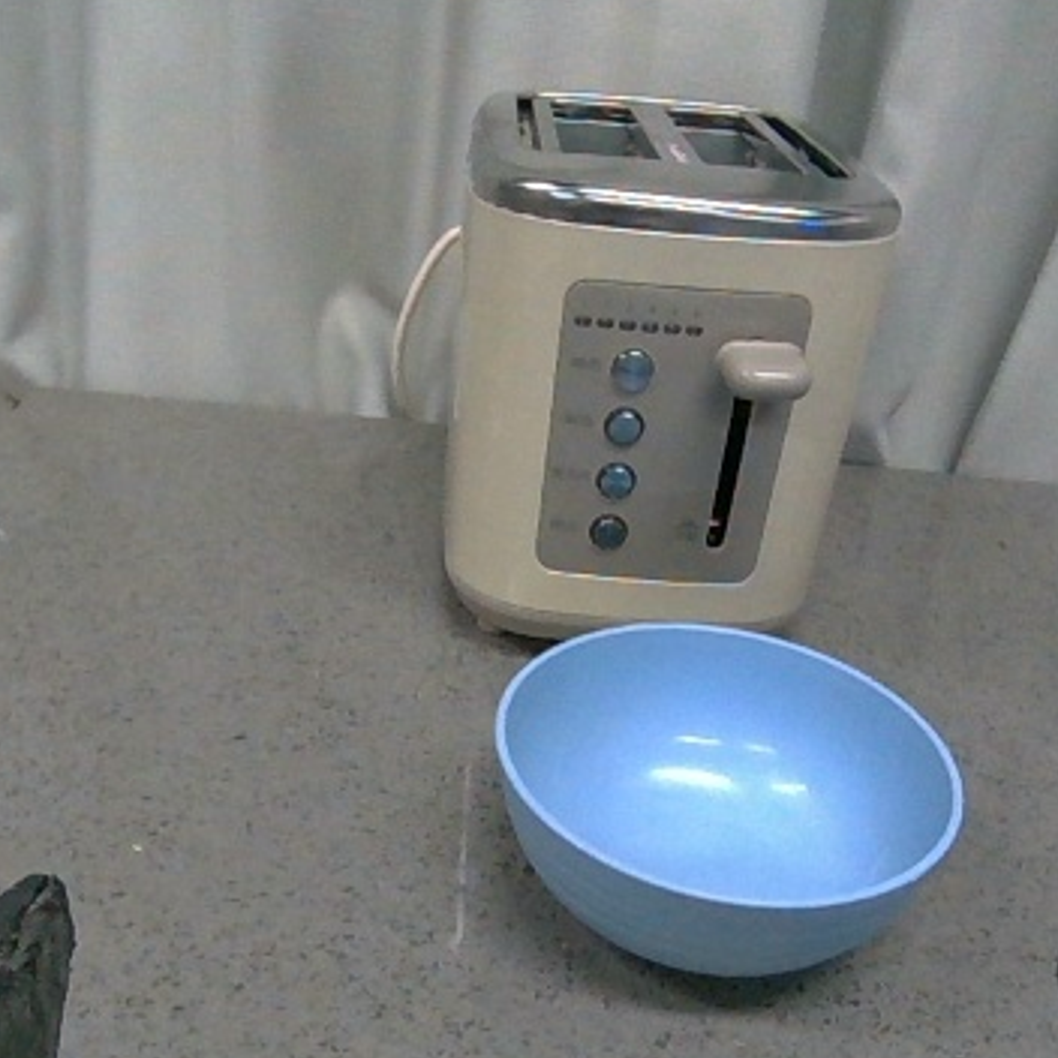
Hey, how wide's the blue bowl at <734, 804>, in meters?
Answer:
0.131 m.
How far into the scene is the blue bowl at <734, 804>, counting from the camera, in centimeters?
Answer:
41.2 cm.
